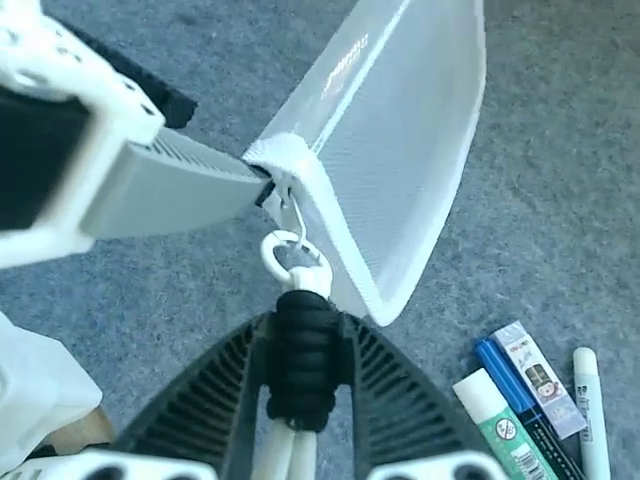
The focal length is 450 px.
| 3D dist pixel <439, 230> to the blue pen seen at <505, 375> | 3.6 in |
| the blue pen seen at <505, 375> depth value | 9.4 in |
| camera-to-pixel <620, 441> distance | 9.3 in |
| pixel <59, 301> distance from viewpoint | 10.1 in |
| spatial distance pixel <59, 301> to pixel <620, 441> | 12.4 in |
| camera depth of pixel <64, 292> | 10.2 in |
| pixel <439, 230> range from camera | 11.0 in |
